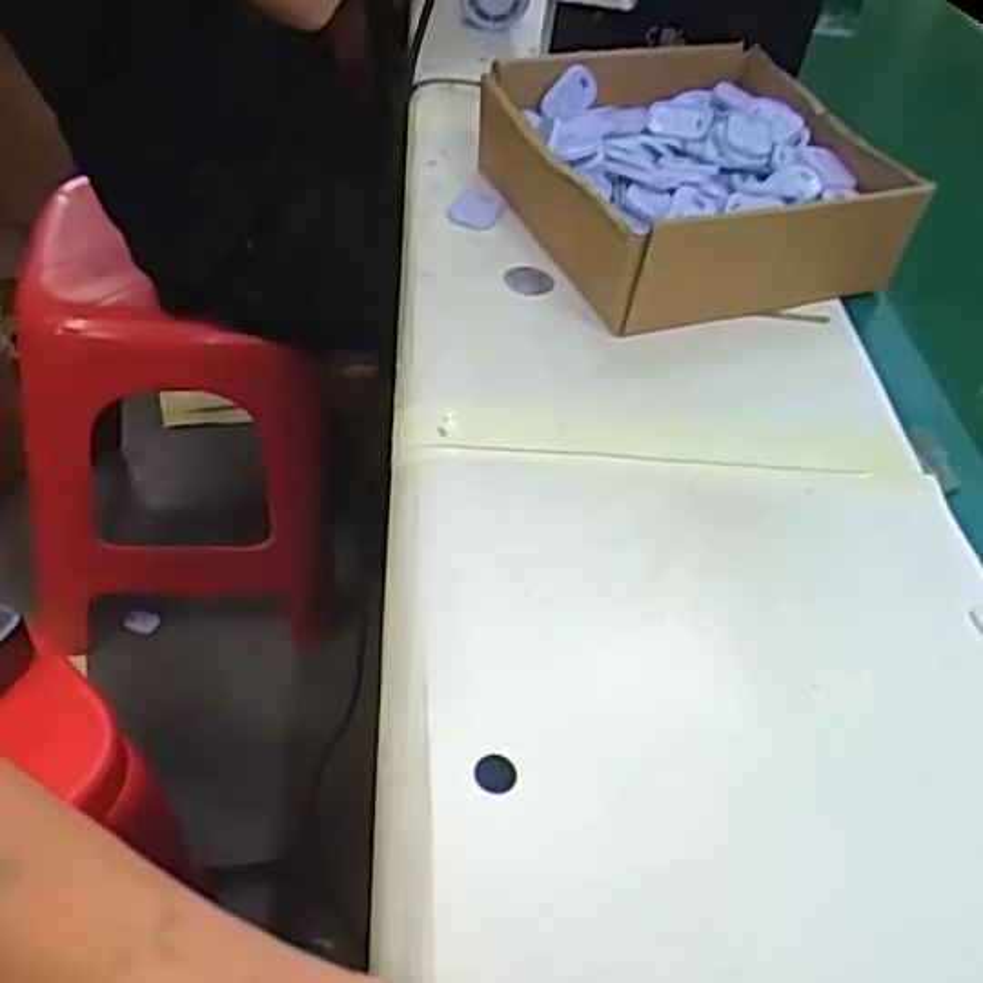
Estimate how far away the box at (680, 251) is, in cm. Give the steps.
Edges: (514, 214), (932, 182)
Real size ≈ 24.8 cm
Size in pixels = √((932 − 514)² + (214 − 182)²) = 419 px
Focal length ≈ 1020 px
Depth = focal length × real size ÷ size in pixels = 1020 × 24.8 ÷ 419 = 60.4 cm
